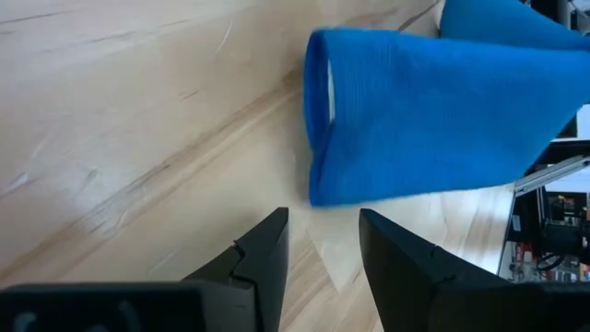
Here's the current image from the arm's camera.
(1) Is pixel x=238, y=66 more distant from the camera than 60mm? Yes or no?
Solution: Yes
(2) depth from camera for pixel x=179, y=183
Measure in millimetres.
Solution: Somewhere near 87mm.
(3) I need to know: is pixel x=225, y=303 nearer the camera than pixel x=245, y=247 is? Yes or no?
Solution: Yes
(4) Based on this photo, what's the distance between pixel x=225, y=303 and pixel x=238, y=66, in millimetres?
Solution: Close to 82mm.
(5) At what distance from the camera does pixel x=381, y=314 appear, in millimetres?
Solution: Looks like 86mm.
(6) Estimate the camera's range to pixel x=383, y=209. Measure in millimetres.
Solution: Roughly 175mm.
